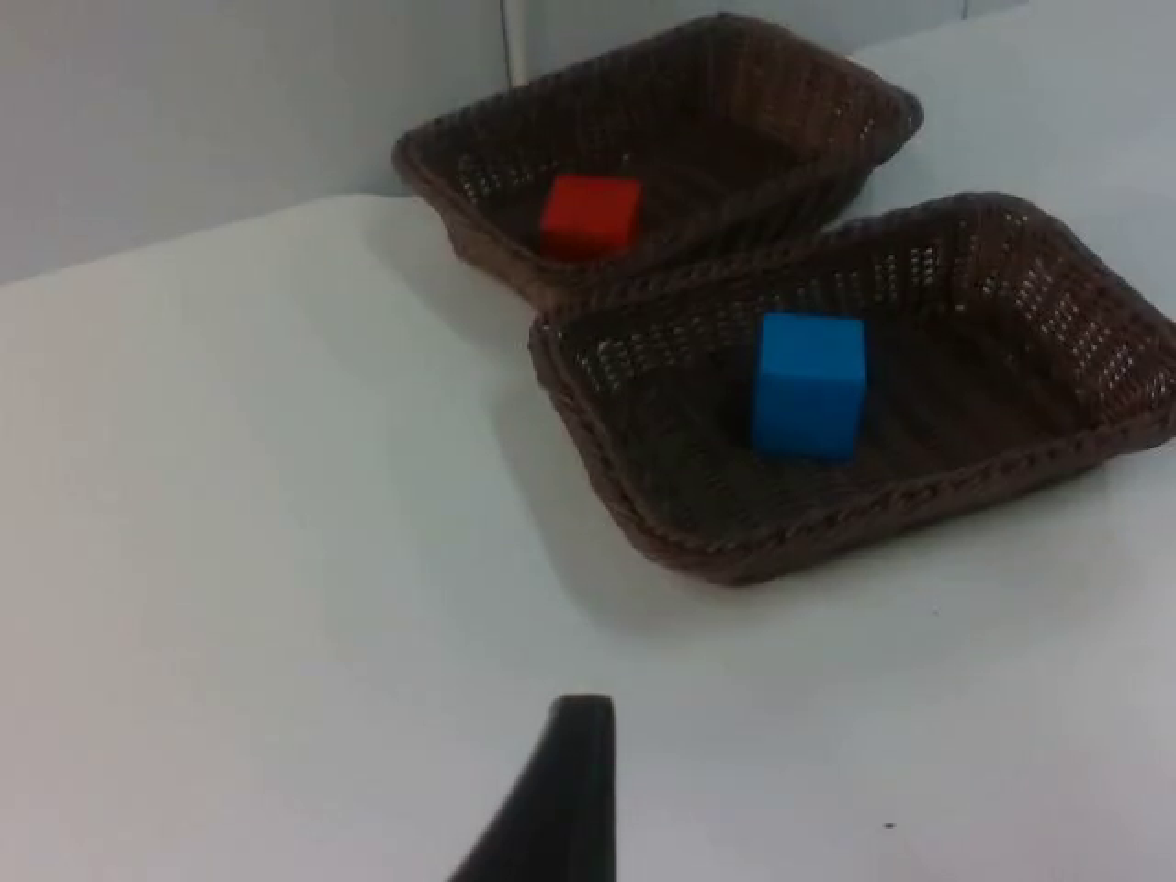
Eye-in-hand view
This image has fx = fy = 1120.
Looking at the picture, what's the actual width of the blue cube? 5.2cm
